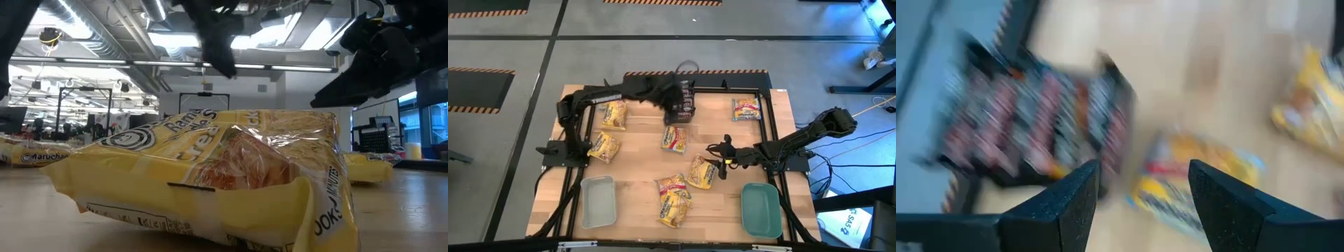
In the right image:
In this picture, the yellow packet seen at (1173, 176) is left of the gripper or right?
right

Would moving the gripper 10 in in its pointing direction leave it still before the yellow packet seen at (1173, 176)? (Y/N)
N

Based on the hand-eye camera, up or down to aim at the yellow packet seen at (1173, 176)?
down

